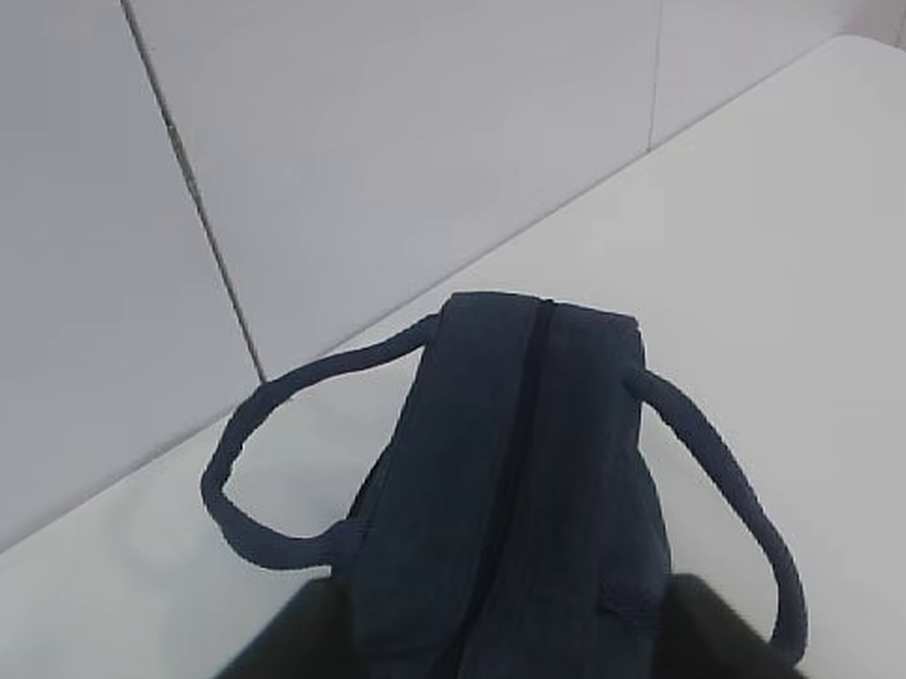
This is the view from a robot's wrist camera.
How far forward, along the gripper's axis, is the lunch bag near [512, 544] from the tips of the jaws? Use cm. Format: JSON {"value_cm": 20.9}
